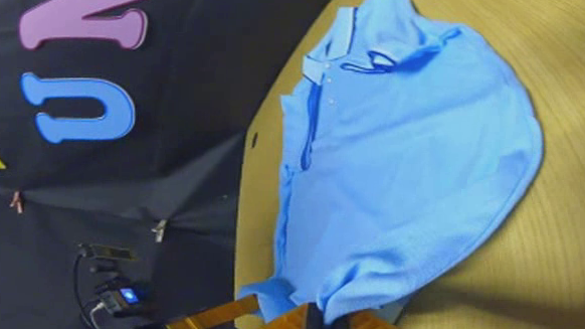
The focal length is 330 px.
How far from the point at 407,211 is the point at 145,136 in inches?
32.97

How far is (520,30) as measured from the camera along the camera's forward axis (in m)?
0.161

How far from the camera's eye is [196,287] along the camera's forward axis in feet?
3.626

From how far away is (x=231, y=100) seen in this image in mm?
878

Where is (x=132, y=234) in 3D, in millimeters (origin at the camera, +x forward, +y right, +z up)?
(1043, -590, -279)

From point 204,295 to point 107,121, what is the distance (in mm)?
819

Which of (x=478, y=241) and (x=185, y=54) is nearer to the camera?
(x=478, y=241)

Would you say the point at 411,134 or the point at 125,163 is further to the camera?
the point at 125,163

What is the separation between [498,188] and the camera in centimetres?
15.3

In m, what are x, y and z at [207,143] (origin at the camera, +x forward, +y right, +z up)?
(1.022, -0.278, 0.079)

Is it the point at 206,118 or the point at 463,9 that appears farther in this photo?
the point at 206,118

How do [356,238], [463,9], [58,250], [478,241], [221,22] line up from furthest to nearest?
[58,250] → [221,22] → [356,238] → [463,9] → [478,241]

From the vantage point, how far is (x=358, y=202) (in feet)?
1.001

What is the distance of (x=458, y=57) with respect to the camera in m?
0.209

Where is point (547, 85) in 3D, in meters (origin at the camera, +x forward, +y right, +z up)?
(0.140, 0.148, 0.056)

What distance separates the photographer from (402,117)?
26.5cm

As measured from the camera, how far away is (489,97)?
0.581 ft

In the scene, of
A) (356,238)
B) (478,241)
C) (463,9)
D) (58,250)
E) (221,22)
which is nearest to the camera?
(478,241)

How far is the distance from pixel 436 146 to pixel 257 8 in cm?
58.7

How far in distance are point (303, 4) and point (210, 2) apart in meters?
0.206

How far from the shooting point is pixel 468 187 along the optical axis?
0.171 metres

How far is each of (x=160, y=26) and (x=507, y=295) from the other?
2.434ft

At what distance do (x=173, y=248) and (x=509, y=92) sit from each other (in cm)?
116.4
